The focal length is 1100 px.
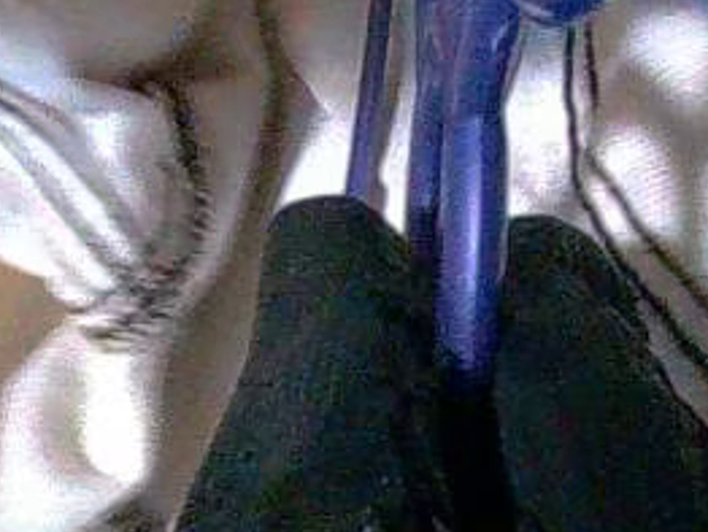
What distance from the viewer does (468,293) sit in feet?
0.261

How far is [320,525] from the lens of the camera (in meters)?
0.060

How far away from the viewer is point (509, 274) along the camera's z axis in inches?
3.31

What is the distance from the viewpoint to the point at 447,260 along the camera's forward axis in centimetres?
8.3

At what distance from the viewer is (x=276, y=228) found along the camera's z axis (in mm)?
80

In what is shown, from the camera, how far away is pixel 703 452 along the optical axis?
6.8 cm

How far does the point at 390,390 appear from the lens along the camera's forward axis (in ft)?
0.217

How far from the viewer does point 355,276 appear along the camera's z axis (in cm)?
7.4
